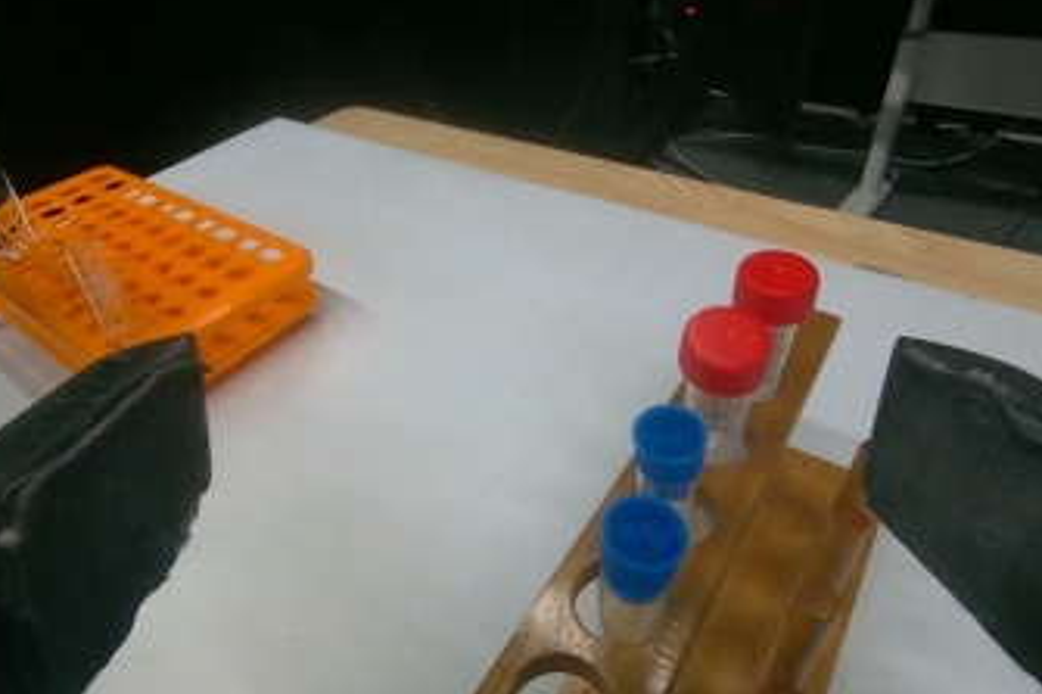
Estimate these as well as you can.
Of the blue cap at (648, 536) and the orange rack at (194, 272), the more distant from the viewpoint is the orange rack.
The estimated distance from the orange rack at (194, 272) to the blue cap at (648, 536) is 31.6 centimeters.
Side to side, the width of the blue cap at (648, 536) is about 1.6 centimeters.
